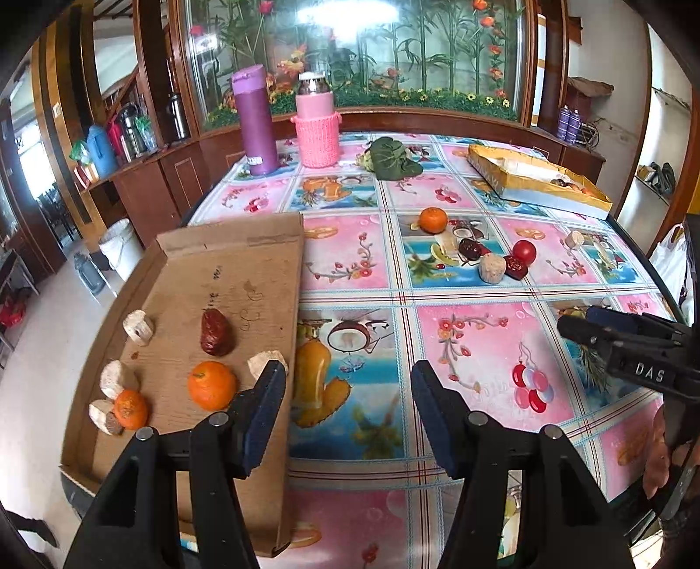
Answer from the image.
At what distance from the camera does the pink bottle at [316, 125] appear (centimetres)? ~39.8 cm.
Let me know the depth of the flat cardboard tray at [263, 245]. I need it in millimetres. ~300 mm.
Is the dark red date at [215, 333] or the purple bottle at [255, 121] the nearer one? The dark red date.
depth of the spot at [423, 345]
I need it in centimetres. ~20.5 cm.
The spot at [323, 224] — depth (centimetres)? ~32.6 cm.
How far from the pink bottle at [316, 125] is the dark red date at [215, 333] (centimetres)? ~38.7 cm.
